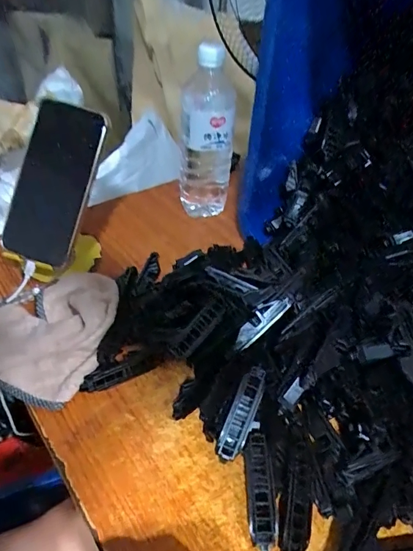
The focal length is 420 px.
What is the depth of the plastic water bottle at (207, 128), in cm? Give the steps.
Edge pixels: (208, 41), (206, 217)
True span ~ 23.6 cm
Apparent span = sqrt((208 - 206)**2 + (217 - 41)**2) = 176 px
Depth = focal length * true span / apparent span = 420 * 23.6 / 176 = 56.3 cm
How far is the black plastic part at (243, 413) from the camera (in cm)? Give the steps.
Edge pixels: (261, 368), (224, 461)
True span ~ 8.1 cm
Apparent span = sqrt((261 - 224)**2 + (461 - 368)**2) = 100 px
Depth = focal length * true span / apparent span = 420 * 8.1 / 100 = 34.0 cm
